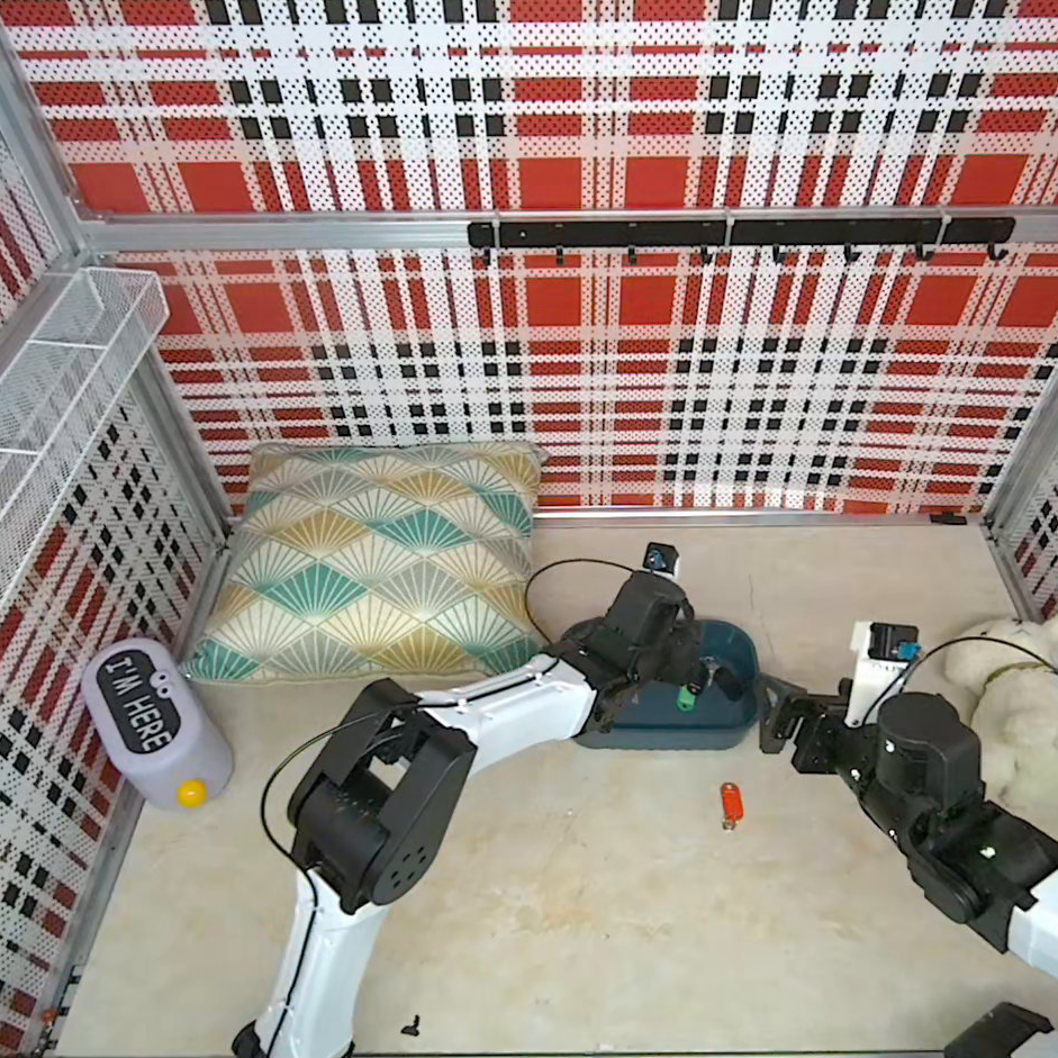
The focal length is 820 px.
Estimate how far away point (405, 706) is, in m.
0.57
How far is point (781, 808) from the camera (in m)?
0.96
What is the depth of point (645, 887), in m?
0.90
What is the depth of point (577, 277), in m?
0.99
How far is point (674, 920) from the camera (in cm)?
86.4
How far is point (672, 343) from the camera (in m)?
1.07
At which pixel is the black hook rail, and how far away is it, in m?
(923, 233), 0.901 m
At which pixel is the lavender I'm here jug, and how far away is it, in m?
(166, 744), 0.876 m
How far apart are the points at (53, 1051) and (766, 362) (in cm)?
110.7
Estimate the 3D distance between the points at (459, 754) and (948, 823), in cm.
35.9
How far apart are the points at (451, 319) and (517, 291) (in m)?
0.09
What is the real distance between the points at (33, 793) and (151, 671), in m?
0.17
